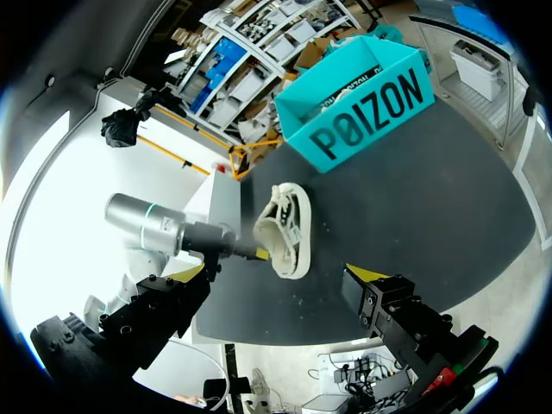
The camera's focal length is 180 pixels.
If the photo is trimmed a little at a time from the top, which of the sneaker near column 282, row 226 or the teal shoebox gets cut off first? -> The teal shoebox
With pixel rows counted downward from the top edge, which has the smaller row number, the teal shoebox or the sneaker? -> The teal shoebox
